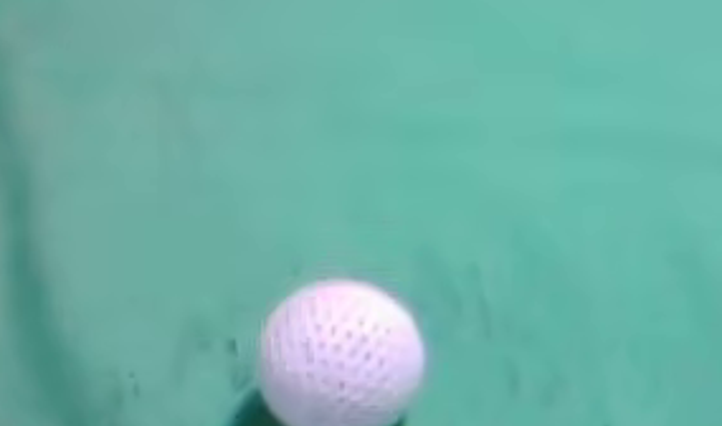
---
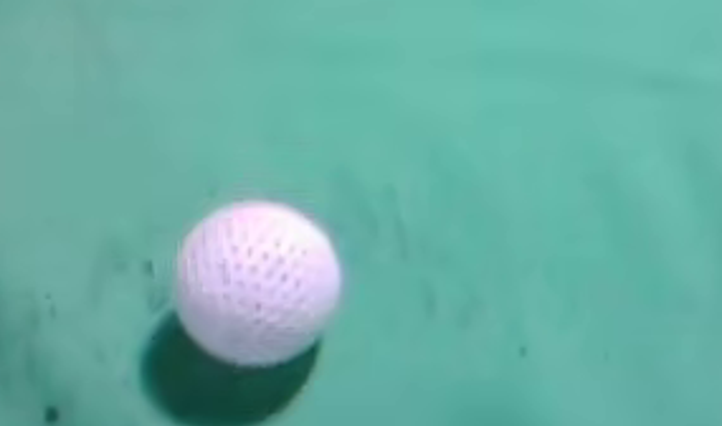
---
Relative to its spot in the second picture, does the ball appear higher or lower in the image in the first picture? lower
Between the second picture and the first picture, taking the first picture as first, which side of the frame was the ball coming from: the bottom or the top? the bottom
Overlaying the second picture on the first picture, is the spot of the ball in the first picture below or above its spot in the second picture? below
